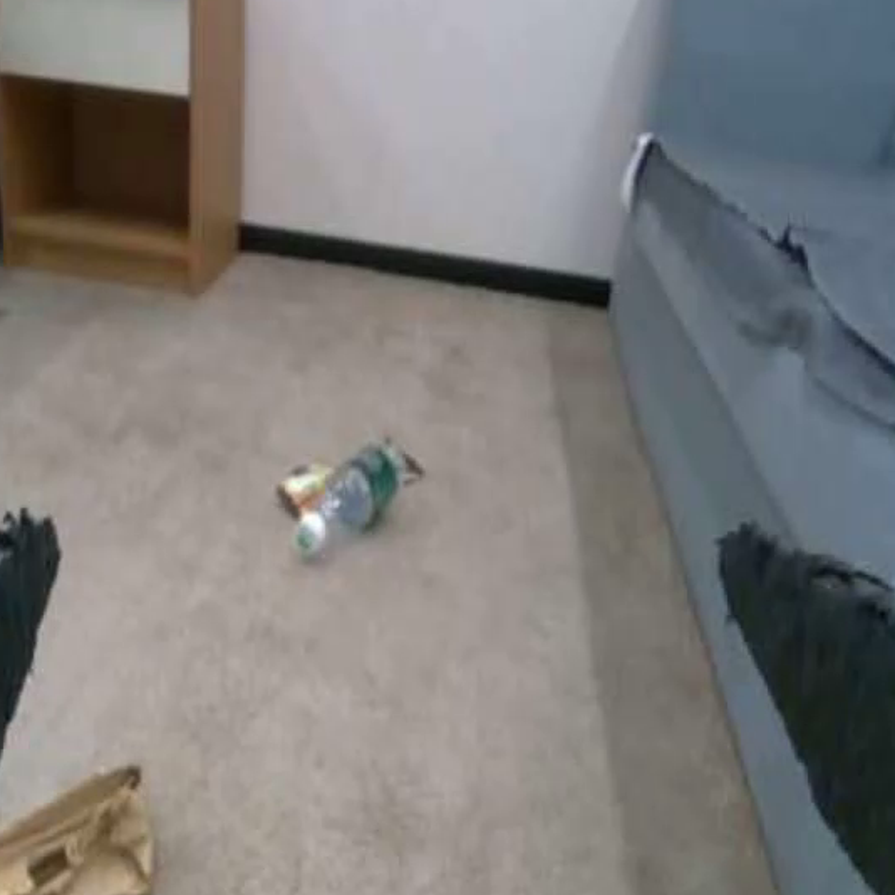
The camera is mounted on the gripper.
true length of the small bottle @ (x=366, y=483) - 168mm
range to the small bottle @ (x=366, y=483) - 942mm
